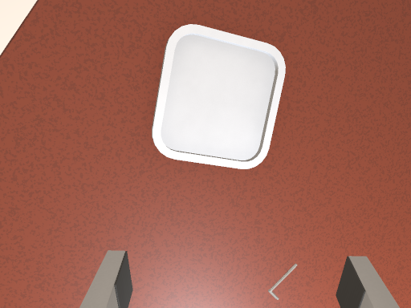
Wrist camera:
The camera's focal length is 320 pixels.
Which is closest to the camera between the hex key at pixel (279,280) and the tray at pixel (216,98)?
tray

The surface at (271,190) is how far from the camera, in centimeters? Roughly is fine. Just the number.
35

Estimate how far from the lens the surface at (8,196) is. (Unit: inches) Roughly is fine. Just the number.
11

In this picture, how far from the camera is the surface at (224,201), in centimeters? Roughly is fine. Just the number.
34

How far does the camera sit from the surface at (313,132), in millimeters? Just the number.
355

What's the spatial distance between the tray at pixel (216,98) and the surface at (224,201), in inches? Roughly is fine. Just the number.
4

